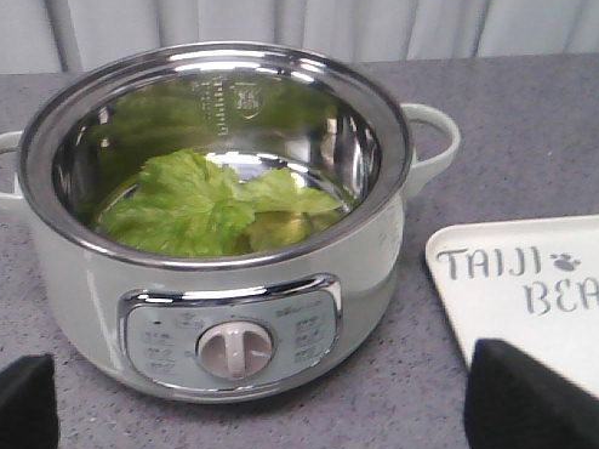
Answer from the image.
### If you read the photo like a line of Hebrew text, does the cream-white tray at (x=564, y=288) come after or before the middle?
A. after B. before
B. before

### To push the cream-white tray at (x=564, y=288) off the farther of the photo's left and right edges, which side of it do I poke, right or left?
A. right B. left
A. right

